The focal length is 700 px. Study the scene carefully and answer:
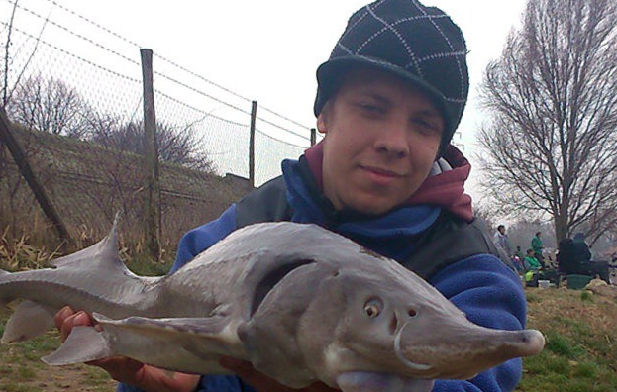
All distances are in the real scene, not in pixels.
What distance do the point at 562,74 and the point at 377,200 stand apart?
2600 cm

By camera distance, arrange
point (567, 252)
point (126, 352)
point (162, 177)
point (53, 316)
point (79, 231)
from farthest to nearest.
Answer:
1. point (567, 252)
2. point (162, 177)
3. point (79, 231)
4. point (53, 316)
5. point (126, 352)

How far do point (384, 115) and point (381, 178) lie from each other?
0.19 meters

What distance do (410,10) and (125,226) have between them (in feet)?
19.5

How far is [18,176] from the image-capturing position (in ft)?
20.5

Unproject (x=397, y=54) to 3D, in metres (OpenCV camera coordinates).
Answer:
(0.26, -0.41, 2.13)

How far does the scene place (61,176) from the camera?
7.06 meters

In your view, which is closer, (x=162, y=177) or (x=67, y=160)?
(x=67, y=160)

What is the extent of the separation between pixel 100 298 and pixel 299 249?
0.73 m

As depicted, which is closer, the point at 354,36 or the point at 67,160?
the point at 354,36

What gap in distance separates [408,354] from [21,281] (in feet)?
4.39

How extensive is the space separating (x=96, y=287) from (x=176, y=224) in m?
7.12

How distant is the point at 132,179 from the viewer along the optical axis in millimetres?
7901

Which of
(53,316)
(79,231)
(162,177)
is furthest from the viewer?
(162,177)

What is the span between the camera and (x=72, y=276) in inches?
73.7

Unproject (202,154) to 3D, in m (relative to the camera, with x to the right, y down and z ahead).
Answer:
(-1.52, -0.59, 10.03)

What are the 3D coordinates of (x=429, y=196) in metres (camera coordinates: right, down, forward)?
(0.35, 0.00, 2.12)

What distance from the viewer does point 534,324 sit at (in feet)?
25.8

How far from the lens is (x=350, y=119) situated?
82.0 inches

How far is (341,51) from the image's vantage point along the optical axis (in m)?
2.19

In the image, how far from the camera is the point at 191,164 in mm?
9930

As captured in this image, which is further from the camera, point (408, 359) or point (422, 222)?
point (422, 222)

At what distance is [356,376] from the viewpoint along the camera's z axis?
1043 millimetres
